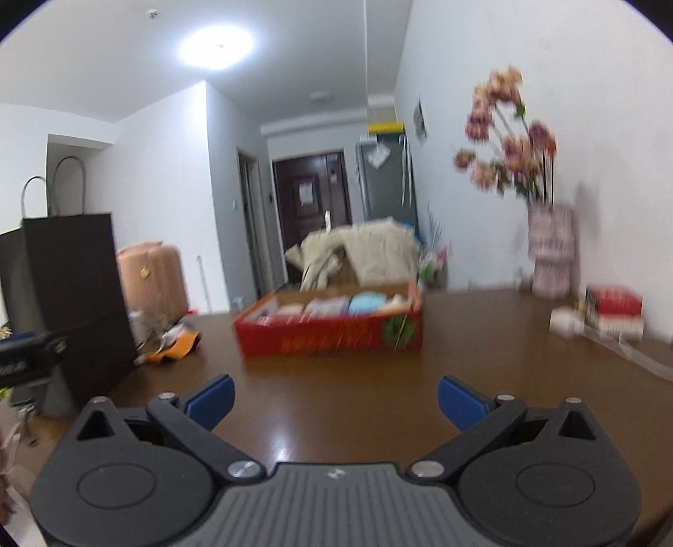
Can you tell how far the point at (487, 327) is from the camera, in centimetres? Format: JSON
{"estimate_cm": 54.6}
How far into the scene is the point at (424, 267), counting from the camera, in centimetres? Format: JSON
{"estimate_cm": 213.6}
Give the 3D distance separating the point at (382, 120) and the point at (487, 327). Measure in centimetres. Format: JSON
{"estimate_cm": 376.5}
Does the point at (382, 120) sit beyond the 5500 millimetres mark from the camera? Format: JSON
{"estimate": false}
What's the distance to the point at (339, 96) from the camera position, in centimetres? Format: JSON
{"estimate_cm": 355.2}
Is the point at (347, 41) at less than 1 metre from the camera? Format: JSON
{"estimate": false}
